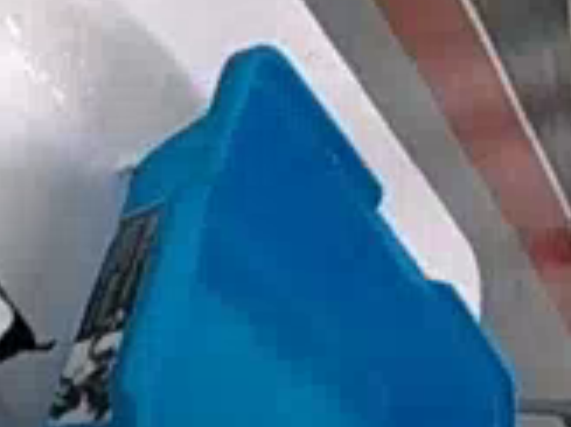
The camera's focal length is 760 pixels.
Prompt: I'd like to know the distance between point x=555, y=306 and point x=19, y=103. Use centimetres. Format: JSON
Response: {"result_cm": 419.0}

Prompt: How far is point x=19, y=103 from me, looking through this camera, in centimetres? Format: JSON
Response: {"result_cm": 29.0}

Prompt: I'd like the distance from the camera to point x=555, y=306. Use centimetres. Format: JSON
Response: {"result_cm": 415.6}

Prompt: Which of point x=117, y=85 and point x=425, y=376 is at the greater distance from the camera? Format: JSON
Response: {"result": "point x=425, y=376"}

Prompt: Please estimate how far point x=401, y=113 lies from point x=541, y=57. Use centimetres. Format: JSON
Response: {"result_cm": 242.2}

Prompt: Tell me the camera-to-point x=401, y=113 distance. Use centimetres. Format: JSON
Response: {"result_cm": 278.2}

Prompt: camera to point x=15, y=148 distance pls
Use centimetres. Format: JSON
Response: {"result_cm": 28.3}

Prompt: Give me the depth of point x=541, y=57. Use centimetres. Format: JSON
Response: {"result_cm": 483.8}

